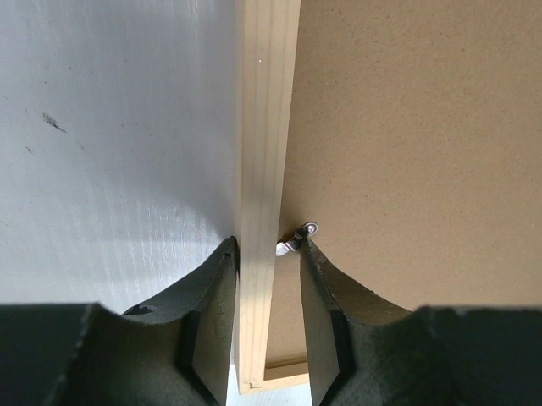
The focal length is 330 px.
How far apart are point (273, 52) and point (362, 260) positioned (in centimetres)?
11.1

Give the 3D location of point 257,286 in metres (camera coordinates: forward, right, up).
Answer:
(0.146, -0.007, -0.034)

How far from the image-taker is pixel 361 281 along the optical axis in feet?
0.577

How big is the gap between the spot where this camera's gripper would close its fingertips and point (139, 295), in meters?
0.070

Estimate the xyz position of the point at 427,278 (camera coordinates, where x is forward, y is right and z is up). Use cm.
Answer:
(18.7, 8.7, -4.0)

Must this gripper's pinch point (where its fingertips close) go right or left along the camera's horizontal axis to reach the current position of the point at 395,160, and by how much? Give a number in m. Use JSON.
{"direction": "right", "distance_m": 0.051}

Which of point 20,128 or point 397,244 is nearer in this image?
point 20,128

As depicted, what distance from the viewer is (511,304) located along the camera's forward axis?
22.1 centimetres

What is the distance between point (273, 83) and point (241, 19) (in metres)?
0.019

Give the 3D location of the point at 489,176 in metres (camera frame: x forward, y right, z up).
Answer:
(0.151, 0.099, 0.015)

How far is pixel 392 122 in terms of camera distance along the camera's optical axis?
12.4 cm

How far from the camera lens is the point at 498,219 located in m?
0.169

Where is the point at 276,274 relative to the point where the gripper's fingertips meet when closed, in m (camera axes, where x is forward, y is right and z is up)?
(0.010, 0.003, -0.015)

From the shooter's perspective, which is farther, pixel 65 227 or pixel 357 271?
pixel 357 271

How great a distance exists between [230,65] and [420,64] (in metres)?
0.064

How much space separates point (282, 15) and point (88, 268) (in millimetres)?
128

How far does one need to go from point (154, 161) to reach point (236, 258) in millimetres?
48

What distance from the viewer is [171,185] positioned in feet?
0.417

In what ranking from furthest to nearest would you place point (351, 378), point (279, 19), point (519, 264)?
point (519, 264)
point (279, 19)
point (351, 378)

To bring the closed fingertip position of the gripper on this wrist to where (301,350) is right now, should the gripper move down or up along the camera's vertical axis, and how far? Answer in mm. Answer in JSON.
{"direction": "down", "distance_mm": 70}

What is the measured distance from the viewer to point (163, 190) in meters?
0.128

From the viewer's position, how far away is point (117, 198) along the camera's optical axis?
126 millimetres

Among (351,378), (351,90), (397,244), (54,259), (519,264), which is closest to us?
(351,378)

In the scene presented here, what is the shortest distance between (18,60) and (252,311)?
0.127 m

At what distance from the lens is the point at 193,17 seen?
9.4 centimetres

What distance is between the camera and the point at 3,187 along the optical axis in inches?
4.52

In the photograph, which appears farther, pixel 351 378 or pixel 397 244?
pixel 397 244
